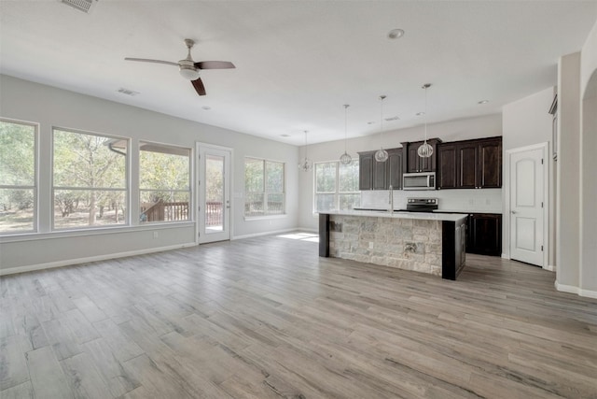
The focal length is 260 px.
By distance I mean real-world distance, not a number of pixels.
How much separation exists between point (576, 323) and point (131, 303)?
4.63 m

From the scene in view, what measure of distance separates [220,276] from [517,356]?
11.5 feet

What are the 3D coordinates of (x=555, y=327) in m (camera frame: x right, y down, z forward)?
(2.42, 1.20, 2.44)

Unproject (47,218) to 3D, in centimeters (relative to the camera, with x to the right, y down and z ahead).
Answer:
(-425, 32, 439)

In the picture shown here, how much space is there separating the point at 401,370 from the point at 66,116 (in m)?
6.15

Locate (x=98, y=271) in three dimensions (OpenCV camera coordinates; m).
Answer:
(-3.23, 1.16, 4.19)

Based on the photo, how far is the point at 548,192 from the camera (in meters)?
4.34

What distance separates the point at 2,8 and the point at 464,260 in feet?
22.2

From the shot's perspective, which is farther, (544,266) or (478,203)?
(478,203)

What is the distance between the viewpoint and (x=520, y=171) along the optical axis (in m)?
4.88

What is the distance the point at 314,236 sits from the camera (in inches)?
307

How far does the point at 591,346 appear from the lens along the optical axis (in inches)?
84.2

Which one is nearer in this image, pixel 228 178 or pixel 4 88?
pixel 4 88

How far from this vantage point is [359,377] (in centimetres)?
178

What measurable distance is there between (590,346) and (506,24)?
310cm

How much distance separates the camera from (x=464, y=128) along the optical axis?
239 inches

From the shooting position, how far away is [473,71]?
147 inches

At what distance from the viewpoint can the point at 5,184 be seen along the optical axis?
406 centimetres

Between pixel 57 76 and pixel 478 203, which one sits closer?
pixel 57 76

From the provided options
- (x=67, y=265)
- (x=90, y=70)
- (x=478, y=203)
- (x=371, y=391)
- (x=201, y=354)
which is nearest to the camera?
(x=371, y=391)

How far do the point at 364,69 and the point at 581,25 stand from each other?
7.45 feet

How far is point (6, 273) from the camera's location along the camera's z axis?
13.1 ft

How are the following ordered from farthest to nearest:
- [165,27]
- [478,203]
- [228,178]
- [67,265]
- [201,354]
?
[228,178] → [478,203] → [67,265] → [165,27] → [201,354]
